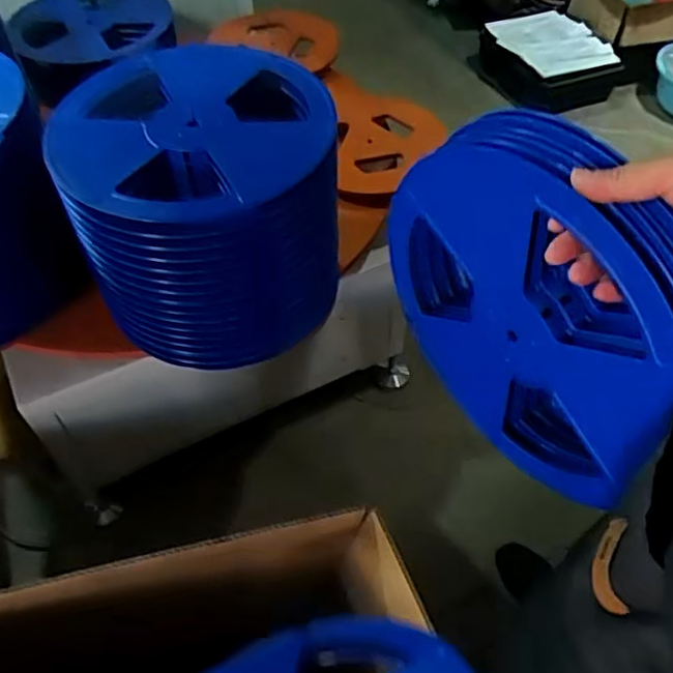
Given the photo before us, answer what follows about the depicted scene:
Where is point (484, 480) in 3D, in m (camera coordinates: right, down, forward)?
(0.302, 0.296, 1.318)

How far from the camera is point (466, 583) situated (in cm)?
113.1

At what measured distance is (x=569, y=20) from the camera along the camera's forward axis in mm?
2155

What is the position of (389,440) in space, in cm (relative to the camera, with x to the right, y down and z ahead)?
(11.4, 22.2, 137.2)

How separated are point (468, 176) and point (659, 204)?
148mm

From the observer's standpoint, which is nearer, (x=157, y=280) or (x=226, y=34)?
(x=157, y=280)

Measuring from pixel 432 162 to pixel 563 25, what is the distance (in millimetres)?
1985

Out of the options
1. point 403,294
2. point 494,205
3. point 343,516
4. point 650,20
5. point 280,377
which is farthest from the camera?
point 650,20

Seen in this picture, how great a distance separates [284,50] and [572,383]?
3.683 feet

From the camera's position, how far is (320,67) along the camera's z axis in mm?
1379

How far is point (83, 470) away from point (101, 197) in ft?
2.117

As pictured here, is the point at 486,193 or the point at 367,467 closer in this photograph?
the point at 486,193

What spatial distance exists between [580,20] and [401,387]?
1532 millimetres

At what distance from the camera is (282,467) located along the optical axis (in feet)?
4.383

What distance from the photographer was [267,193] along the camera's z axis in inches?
26.24

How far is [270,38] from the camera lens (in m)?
1.365

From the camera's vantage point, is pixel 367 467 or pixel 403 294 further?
pixel 367 467

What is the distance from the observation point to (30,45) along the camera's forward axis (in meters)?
1.232

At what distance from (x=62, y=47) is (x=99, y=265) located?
771mm

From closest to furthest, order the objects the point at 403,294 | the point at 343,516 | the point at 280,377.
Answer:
the point at 403,294
the point at 343,516
the point at 280,377

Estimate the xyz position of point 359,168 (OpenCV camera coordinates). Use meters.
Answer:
(0.040, -0.286, 1.092)

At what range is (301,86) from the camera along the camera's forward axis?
0.777 meters

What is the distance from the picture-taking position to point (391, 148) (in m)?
1.130
